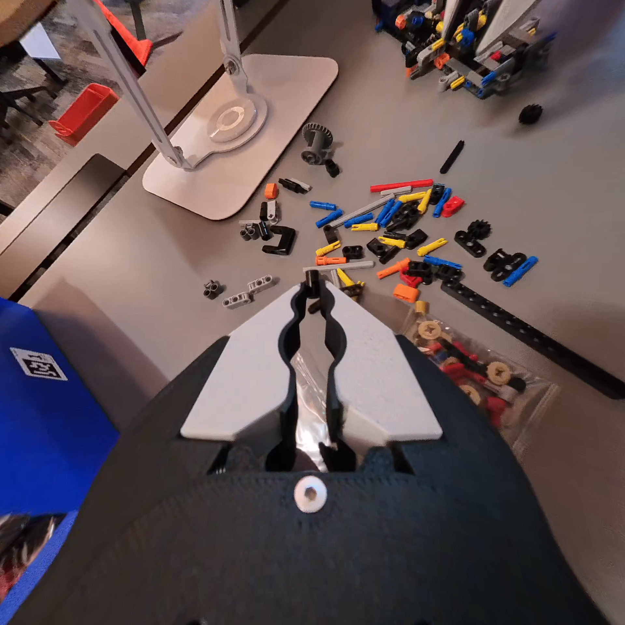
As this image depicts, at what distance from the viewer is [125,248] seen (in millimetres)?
290

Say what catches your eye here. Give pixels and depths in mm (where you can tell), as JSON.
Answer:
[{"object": "partly built model", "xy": [473, 50]}, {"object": "long black beam", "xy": [527, 335], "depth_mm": 149}, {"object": "blue bin", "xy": [50, 423], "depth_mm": 172}, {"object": "small black pin", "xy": [312, 280], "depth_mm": 146}]

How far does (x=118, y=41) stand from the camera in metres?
1.324

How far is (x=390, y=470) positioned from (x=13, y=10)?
0.823 ft

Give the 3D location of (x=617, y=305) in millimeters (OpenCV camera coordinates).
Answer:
(171, -4, 147)

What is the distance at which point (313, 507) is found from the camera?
0.168ft

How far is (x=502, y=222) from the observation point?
0.182 metres

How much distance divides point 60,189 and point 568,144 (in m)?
0.577

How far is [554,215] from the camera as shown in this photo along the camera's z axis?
0.173 m

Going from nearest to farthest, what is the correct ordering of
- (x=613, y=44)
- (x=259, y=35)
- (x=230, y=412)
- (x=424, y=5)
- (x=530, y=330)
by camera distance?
(x=230, y=412), (x=530, y=330), (x=613, y=44), (x=424, y=5), (x=259, y=35)

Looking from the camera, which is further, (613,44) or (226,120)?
(226,120)

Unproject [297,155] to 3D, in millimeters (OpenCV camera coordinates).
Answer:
(-15, -157, 261)

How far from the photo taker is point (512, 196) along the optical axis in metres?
0.186

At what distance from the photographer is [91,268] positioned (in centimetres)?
29.5

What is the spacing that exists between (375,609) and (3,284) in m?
0.504

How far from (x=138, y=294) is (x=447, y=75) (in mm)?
357

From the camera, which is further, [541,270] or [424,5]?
[424,5]

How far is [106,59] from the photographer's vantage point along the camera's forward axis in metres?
0.188
